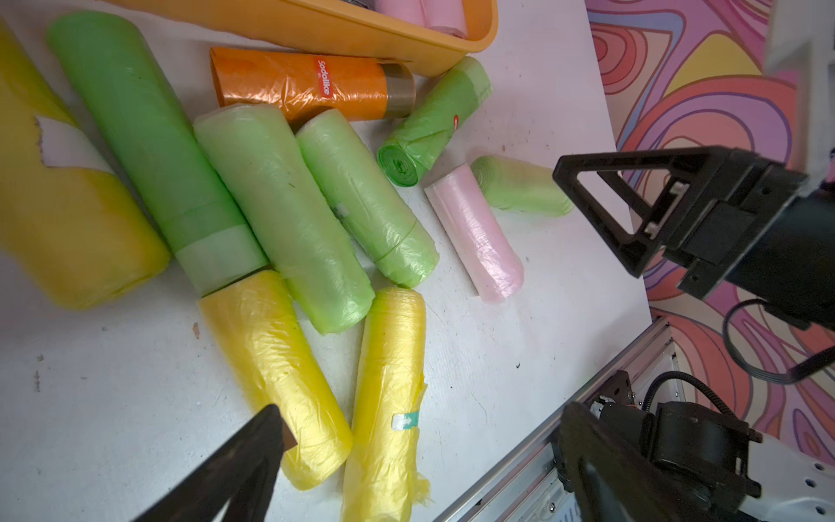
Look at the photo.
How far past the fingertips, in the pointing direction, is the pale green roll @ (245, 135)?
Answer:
About 4.7 inches
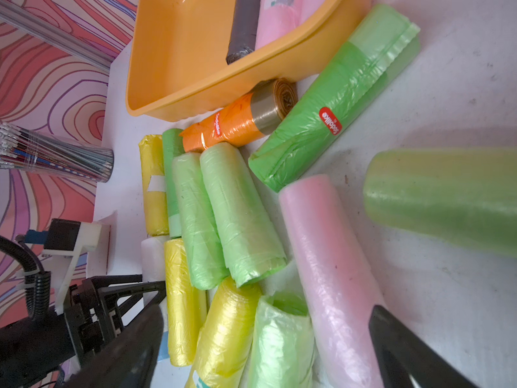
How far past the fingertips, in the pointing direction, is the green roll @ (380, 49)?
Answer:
About 4.3 inches
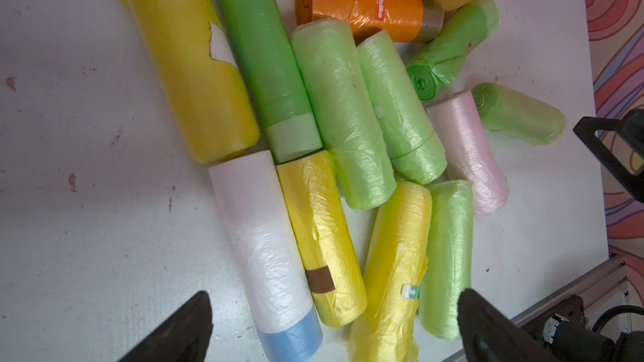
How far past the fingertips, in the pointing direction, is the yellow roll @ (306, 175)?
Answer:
About 4.0 inches
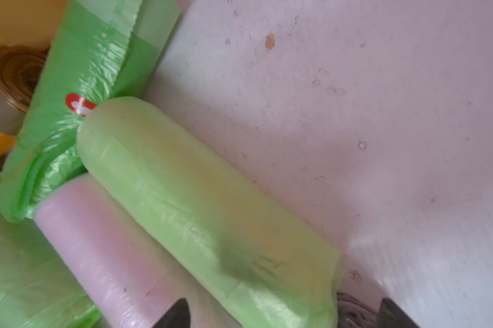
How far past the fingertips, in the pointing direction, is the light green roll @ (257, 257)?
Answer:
About 0.8 inches
